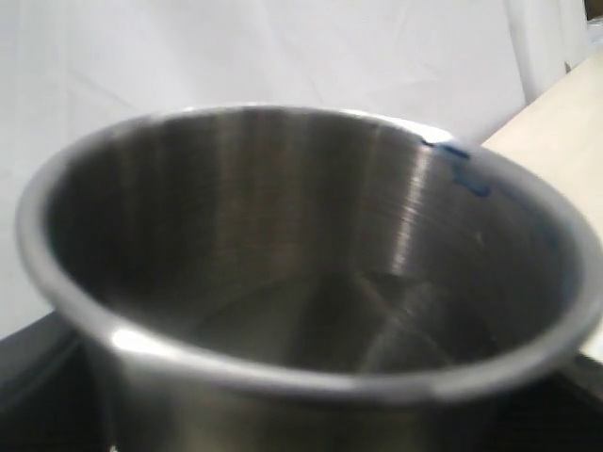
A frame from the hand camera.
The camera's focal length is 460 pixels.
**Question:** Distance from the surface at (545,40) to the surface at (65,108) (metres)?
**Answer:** About 0.775 metres.

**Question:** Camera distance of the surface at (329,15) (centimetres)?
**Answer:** It's roughly 54.3 centimetres from the lens.

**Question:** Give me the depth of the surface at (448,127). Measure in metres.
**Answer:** Close to 0.684 metres.

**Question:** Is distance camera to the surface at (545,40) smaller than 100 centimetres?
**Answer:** Yes.

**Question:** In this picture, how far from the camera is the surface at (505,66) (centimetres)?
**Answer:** 76.2 centimetres.

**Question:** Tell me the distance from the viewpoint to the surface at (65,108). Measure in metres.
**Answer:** Looks like 0.382 metres.

